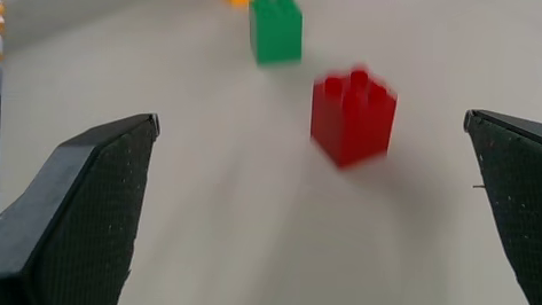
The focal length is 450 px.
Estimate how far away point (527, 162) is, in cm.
7.9
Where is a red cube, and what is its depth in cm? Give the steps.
Pixel: (352, 117)
Opposite edges: (350, 165), (356, 66)
Size in the image = √((356 − 350)² + (165 − 66)²) = 99 px
Physical size ≈ 5.0 cm
Distance = focal length × physical size / size in the image = 450 × 5.0 / 99 = 22.7 cm
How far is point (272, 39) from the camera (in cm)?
29.9
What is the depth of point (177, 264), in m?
0.19
